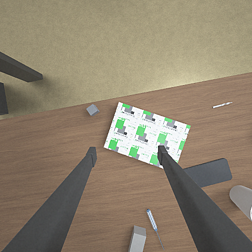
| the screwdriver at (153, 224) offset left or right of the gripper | 9.3 cm right. |
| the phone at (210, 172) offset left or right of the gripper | 28.4 cm right. |
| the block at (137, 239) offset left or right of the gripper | 3.6 cm right. |
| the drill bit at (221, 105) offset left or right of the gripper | 32.1 cm right. |
